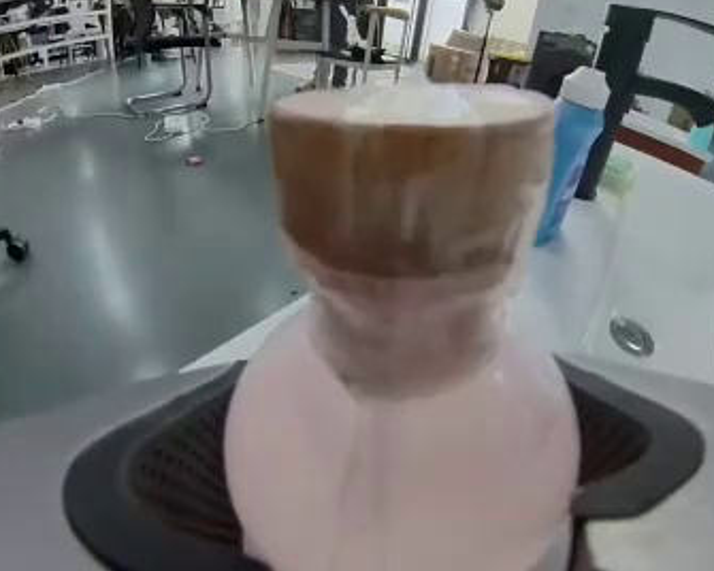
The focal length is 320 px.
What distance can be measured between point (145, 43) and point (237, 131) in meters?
0.815

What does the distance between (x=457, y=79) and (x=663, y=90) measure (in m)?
3.521

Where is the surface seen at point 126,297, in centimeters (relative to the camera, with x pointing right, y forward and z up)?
(-56.9, 73.5, -5.3)

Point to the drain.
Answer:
(629, 333)

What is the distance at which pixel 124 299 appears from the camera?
0.731 metres

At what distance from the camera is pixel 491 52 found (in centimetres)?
277.4

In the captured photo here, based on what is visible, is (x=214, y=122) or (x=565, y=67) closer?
(x=214, y=122)

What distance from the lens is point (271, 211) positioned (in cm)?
103.9

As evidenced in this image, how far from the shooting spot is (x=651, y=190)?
31.7cm

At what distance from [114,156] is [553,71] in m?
3.318

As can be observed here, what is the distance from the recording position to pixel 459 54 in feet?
8.985

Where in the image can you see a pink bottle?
(408, 393)

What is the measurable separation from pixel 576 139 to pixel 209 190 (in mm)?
1197

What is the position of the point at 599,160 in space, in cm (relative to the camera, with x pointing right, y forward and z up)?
(22.0, 22.4, 10.3)

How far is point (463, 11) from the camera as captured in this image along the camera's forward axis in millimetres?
3076

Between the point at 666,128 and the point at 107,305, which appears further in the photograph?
the point at 666,128

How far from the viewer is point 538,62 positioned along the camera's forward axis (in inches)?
84.61

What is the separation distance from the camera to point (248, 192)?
111.2cm

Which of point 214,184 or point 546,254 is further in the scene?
point 214,184
